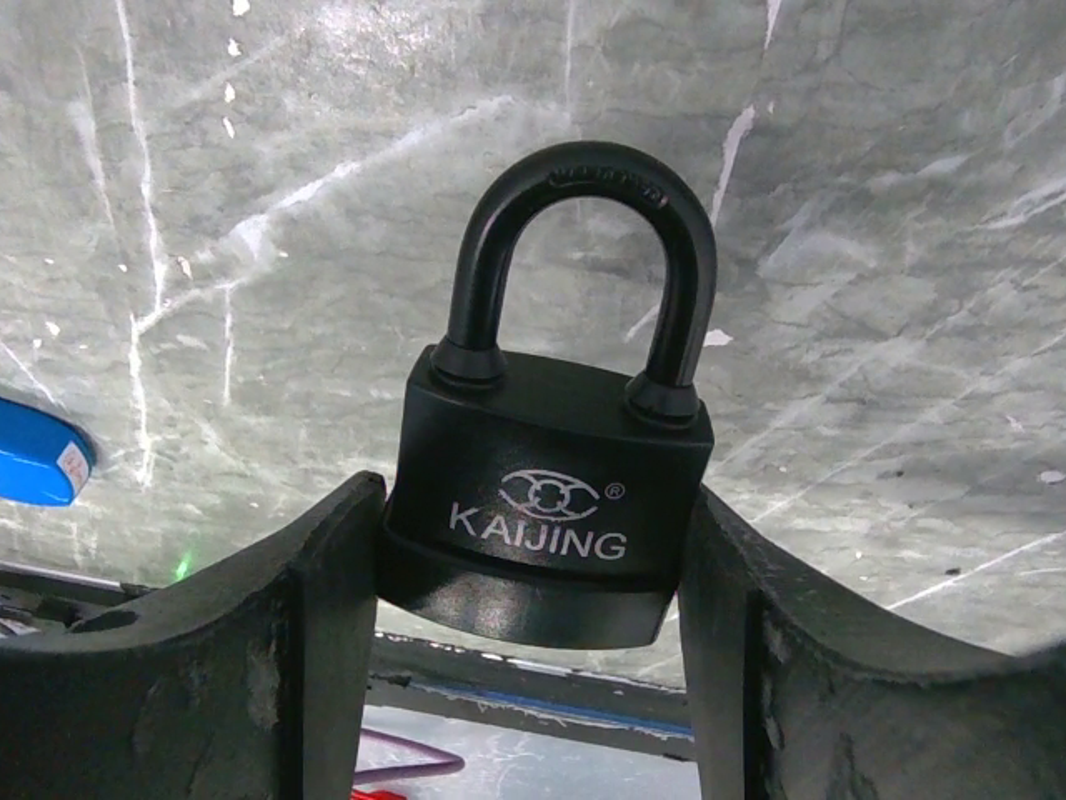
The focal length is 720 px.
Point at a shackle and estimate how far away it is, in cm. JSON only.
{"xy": [582, 250], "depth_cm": 17.2}
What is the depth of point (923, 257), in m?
0.16
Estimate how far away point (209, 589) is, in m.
0.08
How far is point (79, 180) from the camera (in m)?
0.18
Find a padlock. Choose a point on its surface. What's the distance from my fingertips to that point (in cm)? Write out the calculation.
Where the fingertips would meet: pixel (536, 489), depth ~ 14.9 cm
Padlock: pixel (553, 492), depth ~ 11.9 cm
Ahead = object depth - fingertip depth = 11.9 - 14.9 = -3.0 cm
Right of the fingertips ~ 0.4 cm
Down from the fingertips ~ -0.3 cm
Total distance = sqrt(ahead**2 + right**2 + down**2) = sqrt((-3.0)**2 + 0.4**2 + (-0.3)**2) = 3.0 cm
